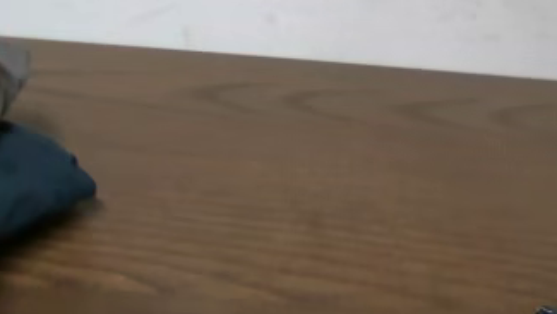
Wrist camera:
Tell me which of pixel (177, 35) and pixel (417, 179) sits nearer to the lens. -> pixel (417, 179)
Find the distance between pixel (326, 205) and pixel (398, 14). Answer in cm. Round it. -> about 28 centimetres
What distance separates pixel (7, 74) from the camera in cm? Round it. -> about 33 centimetres
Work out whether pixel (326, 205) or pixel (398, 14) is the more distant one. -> pixel (398, 14)
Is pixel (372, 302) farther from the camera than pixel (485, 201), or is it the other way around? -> pixel (485, 201)
